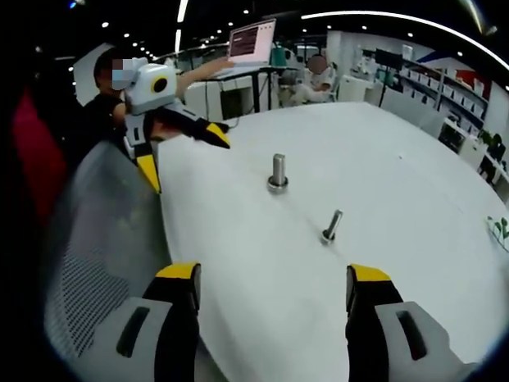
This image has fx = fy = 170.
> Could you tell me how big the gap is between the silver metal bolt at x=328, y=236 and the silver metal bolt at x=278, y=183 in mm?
101
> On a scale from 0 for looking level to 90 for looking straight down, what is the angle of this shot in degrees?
43
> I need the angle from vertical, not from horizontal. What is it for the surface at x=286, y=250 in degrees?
90
